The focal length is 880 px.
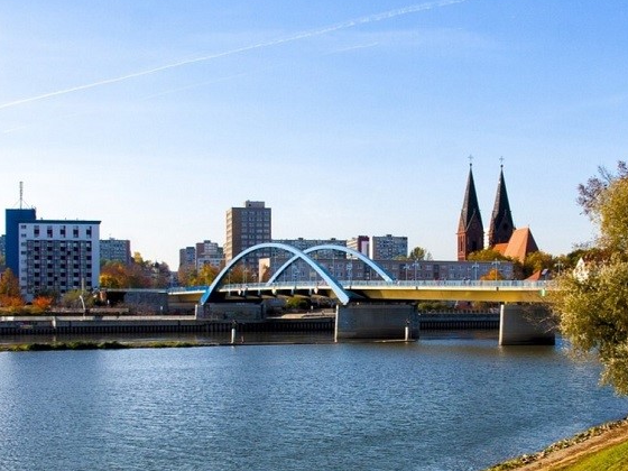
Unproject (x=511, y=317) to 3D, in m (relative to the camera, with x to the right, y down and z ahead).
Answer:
(17.15, 7.20, 77.82)

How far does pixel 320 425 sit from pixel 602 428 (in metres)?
9.97

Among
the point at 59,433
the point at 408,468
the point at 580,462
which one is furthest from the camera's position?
the point at 59,433

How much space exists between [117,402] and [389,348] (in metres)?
38.9

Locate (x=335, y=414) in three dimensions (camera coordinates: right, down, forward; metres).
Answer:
(0.88, 7.33, 35.98)

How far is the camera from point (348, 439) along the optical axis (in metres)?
30.3

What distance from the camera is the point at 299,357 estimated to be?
67270 millimetres

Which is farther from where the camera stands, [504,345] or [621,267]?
[504,345]

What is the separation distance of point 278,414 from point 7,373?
24233 mm

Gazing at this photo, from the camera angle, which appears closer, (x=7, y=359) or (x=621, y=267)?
(x=621, y=267)

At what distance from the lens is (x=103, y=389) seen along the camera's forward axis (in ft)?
147

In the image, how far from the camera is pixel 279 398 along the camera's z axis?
41.4 m

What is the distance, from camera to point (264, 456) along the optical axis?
27.1 metres

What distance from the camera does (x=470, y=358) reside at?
63614mm

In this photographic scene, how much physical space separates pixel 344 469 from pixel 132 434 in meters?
9.47

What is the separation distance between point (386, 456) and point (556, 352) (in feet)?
145

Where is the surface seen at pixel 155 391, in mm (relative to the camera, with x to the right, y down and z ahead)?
(-8004, 7904, 43744)

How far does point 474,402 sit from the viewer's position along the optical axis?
39519mm

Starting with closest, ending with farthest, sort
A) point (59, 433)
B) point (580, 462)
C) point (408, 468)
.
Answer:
point (580, 462) < point (408, 468) < point (59, 433)

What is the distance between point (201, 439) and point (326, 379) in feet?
67.5

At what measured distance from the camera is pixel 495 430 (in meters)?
32.2

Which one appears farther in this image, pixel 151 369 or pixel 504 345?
pixel 504 345

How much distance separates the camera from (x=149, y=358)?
65118 millimetres
